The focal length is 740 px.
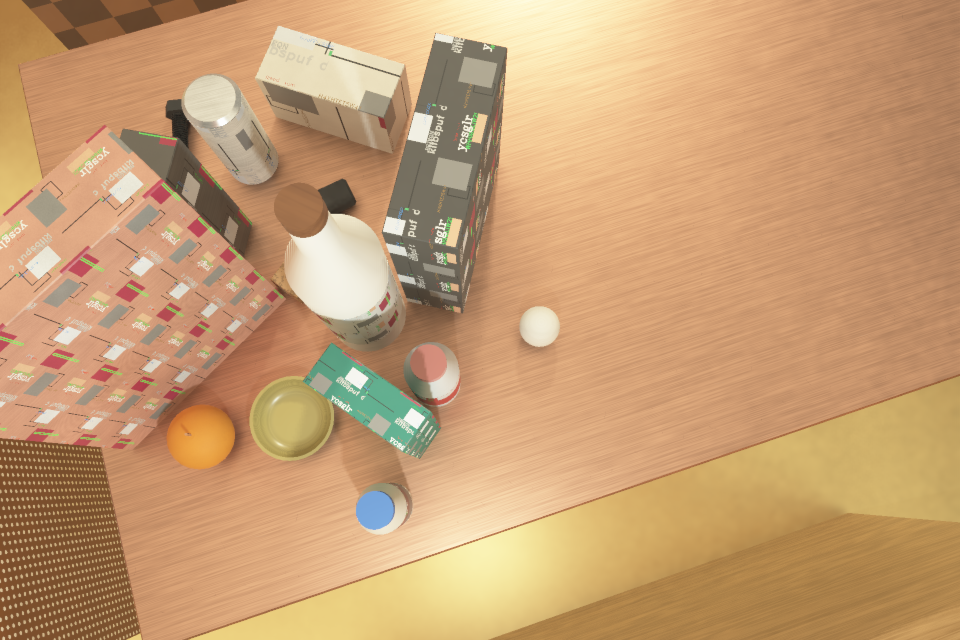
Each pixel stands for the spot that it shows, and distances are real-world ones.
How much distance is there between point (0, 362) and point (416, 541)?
1.263 ft

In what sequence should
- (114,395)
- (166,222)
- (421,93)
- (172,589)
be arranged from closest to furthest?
(166,222) → (421,93) → (114,395) → (172,589)

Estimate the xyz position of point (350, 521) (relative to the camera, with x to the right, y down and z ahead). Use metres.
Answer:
(-0.123, 0.192, 0.700)

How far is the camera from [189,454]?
2.172 feet

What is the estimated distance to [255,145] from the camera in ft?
2.31

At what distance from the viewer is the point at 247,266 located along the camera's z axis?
62.5 centimetres

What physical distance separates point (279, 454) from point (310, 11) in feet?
1.59

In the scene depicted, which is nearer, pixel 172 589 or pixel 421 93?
pixel 421 93

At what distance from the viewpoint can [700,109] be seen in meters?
0.79

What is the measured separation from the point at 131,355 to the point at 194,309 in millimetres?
60

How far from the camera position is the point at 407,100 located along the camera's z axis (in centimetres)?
76.8

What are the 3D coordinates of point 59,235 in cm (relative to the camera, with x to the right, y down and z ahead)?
(-25.4, -5.1, 44.5)

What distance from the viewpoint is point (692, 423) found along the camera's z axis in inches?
28.42

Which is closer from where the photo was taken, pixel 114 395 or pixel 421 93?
pixel 421 93

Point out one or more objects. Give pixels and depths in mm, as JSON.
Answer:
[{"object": "box", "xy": [447, 172], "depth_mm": 549}, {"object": "bowl", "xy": [290, 419], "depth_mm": 716}]

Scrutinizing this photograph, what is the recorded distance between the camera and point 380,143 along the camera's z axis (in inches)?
30.07

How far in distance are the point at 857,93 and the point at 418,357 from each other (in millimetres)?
572

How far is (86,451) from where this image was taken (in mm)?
1271
